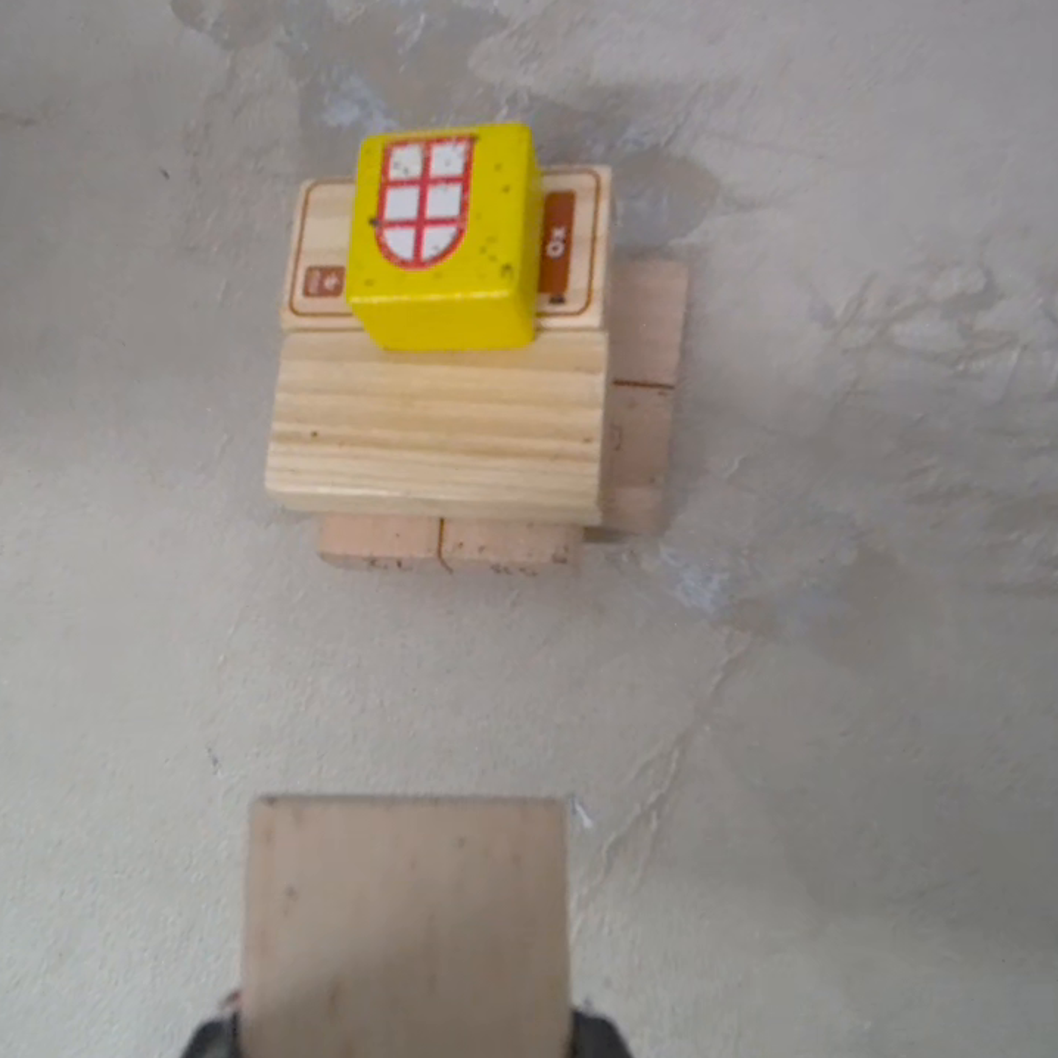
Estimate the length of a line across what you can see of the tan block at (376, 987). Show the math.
True span ≈ 2.9 cm
Opposite edges: (242, 986), (568, 989)
Span in pixels = √((568 - 242)² + (989 - 986)²) = 326 px
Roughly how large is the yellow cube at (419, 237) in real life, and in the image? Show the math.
True span ≈ 3.0 cm
Opposite edges: (351, 237), (538, 237)
Span in pixels = 538 - 351 = 187 px
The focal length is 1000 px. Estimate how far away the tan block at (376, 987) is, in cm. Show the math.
Depth = focal length × true span / span in pixels = 1000 × 2.9 / 326 = 8.9 cm
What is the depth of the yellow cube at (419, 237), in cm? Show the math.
Depth = focal length × true span / span in pixels = 1000 × 3.0 / 187 = 16.0 cm
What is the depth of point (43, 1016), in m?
0.21
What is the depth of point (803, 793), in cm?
18.3
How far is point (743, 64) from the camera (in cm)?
22.1
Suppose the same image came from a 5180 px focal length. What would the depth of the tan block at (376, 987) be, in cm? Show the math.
Depth = focal length × true span / span in pixels = 5180 × 2.9 / 326 = 46.1 cm
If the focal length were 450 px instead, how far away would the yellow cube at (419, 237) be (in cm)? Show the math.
Depth = focal length × true span / span in pixels = 450 × 3.0 / 187 = 7.2 cm
